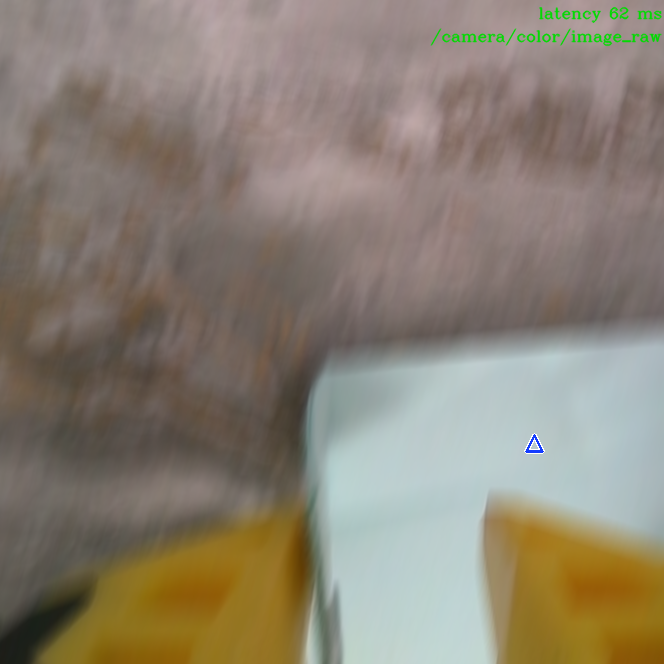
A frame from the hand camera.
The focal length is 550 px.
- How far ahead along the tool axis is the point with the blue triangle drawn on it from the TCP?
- About 5.7cm.
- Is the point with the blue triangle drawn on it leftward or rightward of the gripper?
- Right, no doubt.
